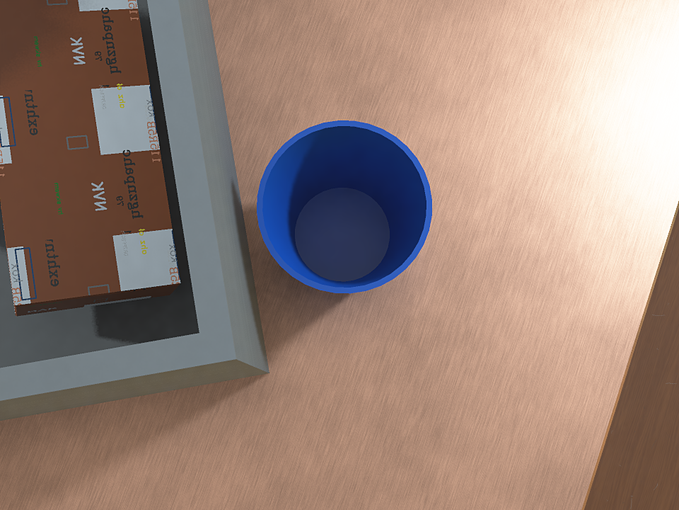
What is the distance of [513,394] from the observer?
60.6cm

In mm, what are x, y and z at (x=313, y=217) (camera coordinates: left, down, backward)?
(16, -22, -615)

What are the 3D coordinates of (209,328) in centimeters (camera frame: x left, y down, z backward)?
(4.9, 2.8, -39.0)

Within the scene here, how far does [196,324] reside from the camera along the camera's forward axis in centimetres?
60.7

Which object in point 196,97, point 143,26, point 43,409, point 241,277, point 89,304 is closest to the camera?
point 196,97

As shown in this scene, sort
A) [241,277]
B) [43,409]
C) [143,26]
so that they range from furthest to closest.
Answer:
[143,26] > [43,409] > [241,277]

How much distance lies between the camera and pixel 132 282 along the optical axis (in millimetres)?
563

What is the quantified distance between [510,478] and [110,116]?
310 mm

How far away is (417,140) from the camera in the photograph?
0.627 metres

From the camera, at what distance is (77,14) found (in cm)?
58.1

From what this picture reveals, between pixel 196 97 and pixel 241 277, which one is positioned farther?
pixel 241 277

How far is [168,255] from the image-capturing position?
571 mm

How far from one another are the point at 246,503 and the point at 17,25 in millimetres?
301

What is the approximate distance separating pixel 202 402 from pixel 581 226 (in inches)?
9.86

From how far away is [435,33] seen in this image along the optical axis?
2.088ft

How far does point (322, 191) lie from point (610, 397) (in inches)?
8.27

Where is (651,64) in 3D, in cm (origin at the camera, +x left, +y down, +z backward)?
(-19.3, -11.8, -63.5)

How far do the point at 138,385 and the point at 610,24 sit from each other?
1.221ft

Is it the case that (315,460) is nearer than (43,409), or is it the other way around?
(43,409)

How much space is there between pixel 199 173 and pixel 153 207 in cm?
18.2

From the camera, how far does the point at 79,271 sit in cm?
55.5

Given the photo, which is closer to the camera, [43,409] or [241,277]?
[241,277]

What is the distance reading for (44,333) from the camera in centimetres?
60.5
